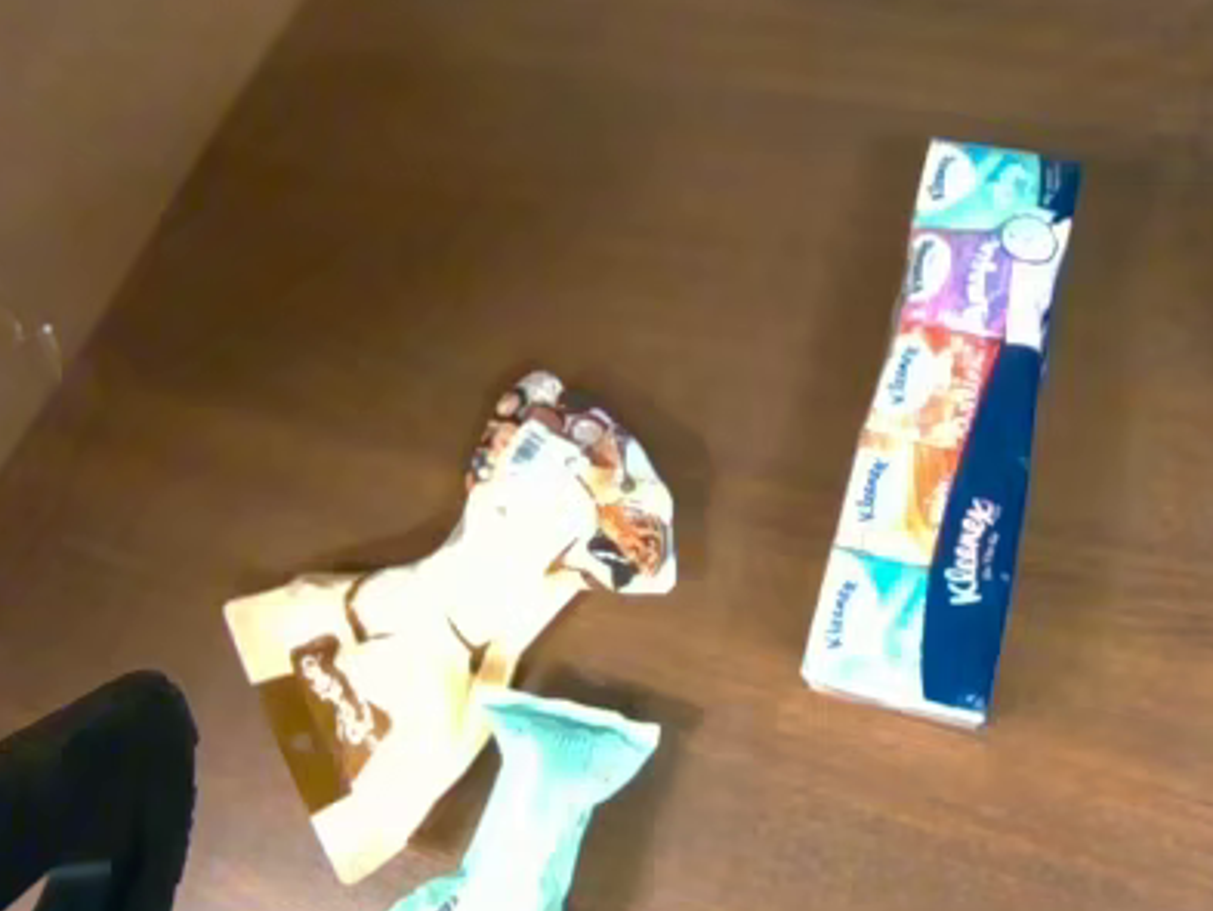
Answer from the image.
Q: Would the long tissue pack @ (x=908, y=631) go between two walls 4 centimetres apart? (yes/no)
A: no
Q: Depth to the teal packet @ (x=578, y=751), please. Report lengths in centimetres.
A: Close to 42.8 centimetres.
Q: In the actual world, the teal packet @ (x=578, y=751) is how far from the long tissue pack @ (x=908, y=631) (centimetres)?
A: Straight line: 15.2 centimetres.
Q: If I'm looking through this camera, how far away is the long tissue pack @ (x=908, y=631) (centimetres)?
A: 39.5 centimetres from the camera.
